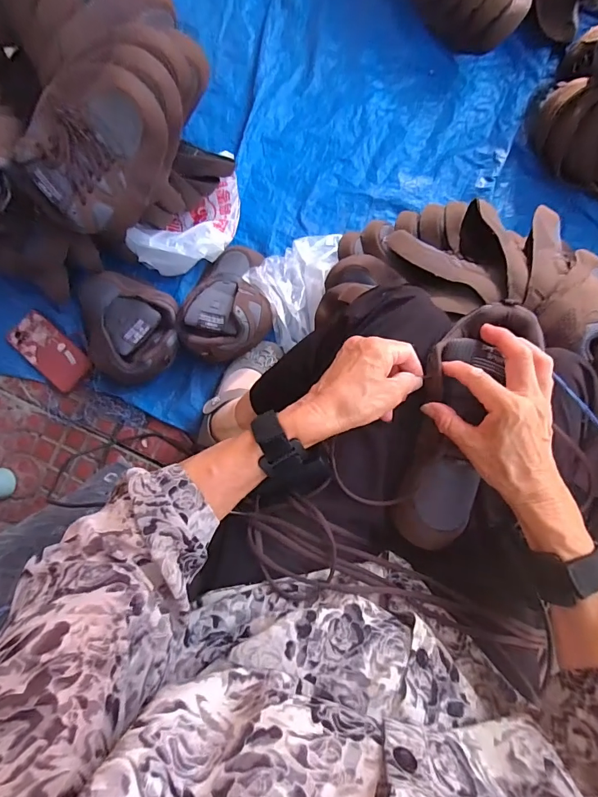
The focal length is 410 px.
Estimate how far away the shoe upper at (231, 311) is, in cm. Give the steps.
Edges: (230, 246), (229, 362)
Actual size across the view: about 20.1 cm
Size in pixels = sqrt((230 - 229)^2 + (362 - 246)^2) = 116 px
Depth = focal length * actual size / size in pixels = 410 * 20.1 / 116 = 71.0 cm
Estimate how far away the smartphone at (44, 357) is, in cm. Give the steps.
Edges: (19, 322), (81, 381)
Actual size across the view: about 15.6 cm
Size in pixels = sqrt((81 - 19)^2 + (381 - 322)^2) = 86 px
Depth = focal length * actual size / size in pixels = 410 * 15.6 / 86 = 74.4 cm
